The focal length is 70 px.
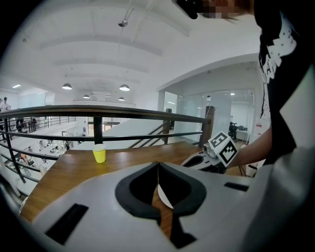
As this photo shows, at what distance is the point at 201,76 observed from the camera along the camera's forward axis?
8.400ft

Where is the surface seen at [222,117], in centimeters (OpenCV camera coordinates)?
(262.4, -35.3, 239.0)

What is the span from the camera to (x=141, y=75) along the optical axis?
3906mm

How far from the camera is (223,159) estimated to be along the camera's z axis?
158mm

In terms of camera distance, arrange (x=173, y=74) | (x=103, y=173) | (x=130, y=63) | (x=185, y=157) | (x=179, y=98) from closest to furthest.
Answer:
(x=103, y=173) < (x=185, y=157) < (x=173, y=74) < (x=130, y=63) < (x=179, y=98)

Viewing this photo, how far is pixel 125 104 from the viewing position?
596.4 cm

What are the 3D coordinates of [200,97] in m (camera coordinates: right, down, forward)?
(2.112, -1.386, 3.176)

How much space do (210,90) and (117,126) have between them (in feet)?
12.237

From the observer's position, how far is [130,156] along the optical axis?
40.6 cm

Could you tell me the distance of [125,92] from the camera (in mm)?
5523

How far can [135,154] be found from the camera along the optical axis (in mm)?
437

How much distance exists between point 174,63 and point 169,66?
1.029 feet

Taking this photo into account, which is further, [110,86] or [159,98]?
[110,86]

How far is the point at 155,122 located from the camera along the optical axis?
7.925 feet

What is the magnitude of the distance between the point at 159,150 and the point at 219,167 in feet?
1.317

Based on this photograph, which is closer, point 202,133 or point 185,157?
point 185,157

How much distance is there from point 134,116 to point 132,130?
1535mm
